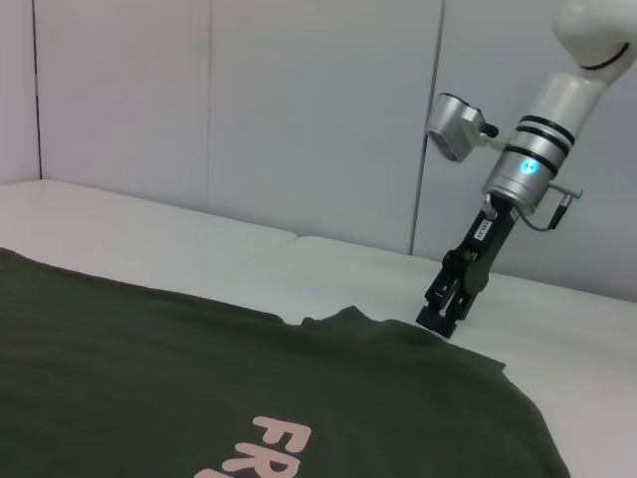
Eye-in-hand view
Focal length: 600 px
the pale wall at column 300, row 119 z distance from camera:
0.93 metres
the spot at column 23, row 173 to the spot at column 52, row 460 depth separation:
0.73 metres
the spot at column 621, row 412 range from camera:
0.52 metres
